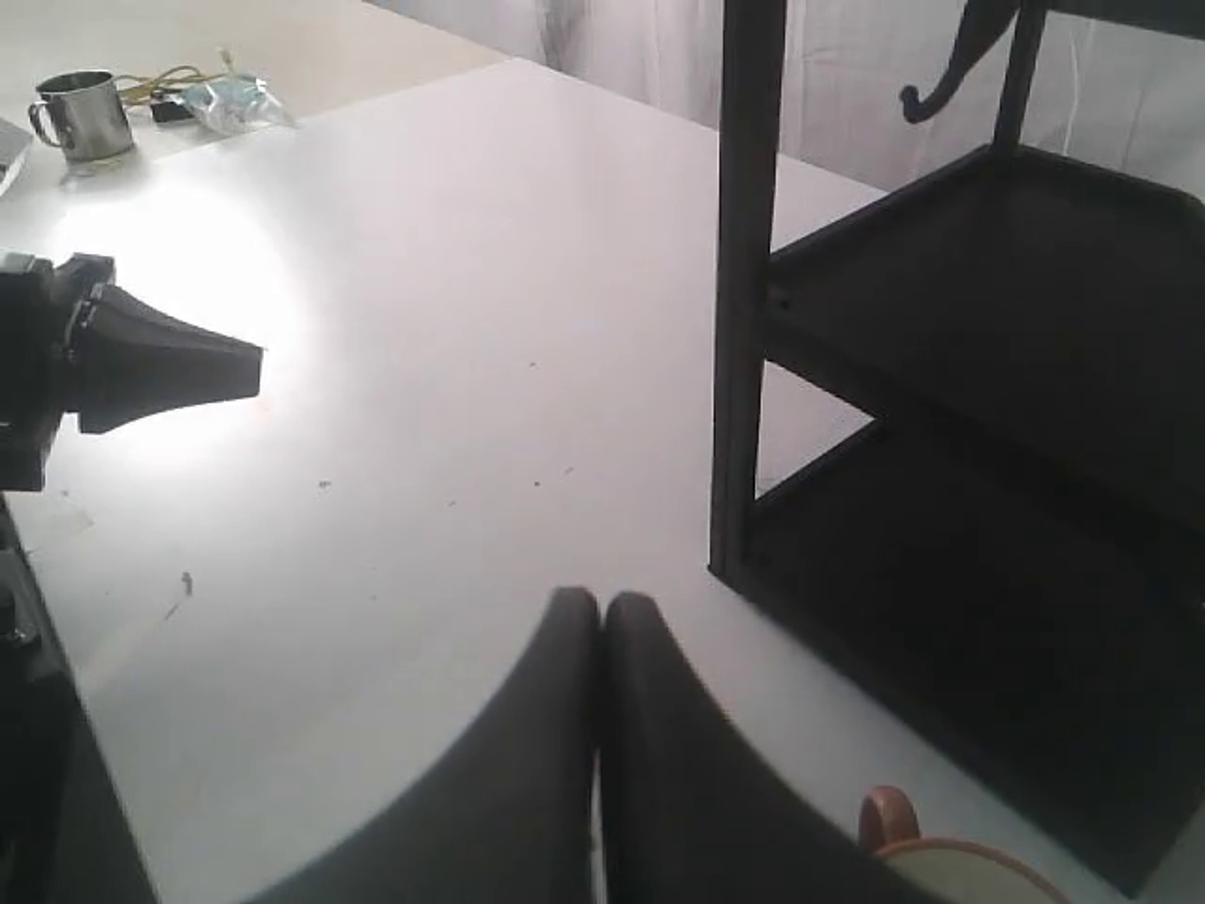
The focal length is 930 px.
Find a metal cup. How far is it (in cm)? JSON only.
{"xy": [81, 113], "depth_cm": 106.2}
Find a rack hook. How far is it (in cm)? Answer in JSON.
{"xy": [972, 42], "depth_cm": 27.8}
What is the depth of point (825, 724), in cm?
44.0
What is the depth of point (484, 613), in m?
0.510
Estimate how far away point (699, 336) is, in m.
0.714
